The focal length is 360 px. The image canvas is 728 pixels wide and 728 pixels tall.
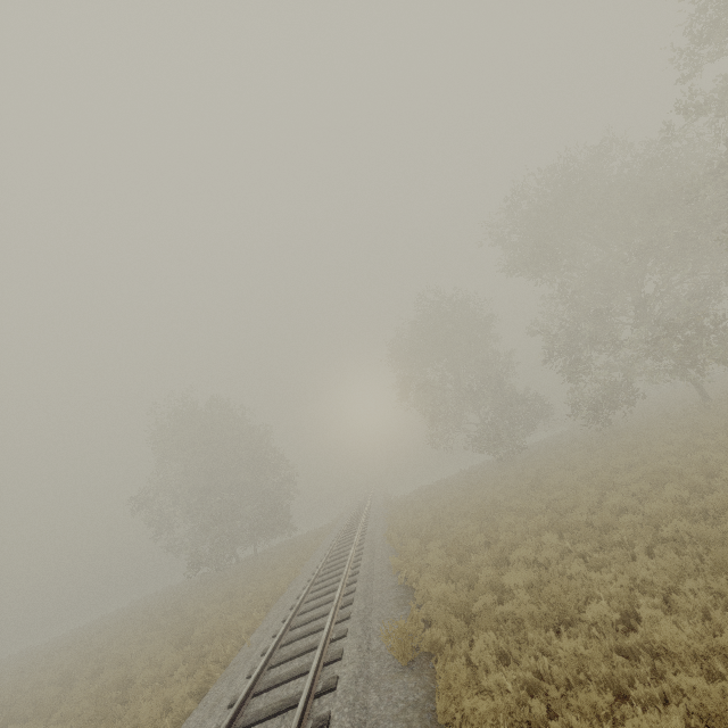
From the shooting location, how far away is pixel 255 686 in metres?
7.80

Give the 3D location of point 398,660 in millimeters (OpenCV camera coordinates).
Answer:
(656, 5603, 6883)

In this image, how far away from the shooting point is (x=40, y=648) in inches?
1257

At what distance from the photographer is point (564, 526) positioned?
1091 centimetres

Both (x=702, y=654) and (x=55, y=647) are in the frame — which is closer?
(x=702, y=654)

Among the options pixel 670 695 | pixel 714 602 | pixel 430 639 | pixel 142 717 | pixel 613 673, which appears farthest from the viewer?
pixel 142 717

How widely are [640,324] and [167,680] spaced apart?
1045 inches

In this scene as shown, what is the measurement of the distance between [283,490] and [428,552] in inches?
990

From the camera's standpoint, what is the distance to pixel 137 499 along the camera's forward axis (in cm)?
3281

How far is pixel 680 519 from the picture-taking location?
27.3 ft

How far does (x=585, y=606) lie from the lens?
686 centimetres

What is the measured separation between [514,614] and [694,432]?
14.2 metres

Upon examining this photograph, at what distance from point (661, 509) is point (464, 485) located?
19334 millimetres

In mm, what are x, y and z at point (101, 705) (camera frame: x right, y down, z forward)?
(-7710, 10051, 10703)

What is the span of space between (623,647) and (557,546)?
4.33 metres

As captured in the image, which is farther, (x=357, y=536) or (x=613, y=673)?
(x=357, y=536)

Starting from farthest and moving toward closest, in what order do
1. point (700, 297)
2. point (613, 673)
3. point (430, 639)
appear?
1. point (700, 297)
2. point (430, 639)
3. point (613, 673)

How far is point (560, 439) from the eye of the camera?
3266cm

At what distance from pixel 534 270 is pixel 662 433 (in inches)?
543

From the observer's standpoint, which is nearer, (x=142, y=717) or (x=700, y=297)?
(x=142, y=717)

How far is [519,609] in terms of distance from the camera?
23.3ft

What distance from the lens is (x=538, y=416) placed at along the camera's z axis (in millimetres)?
33156
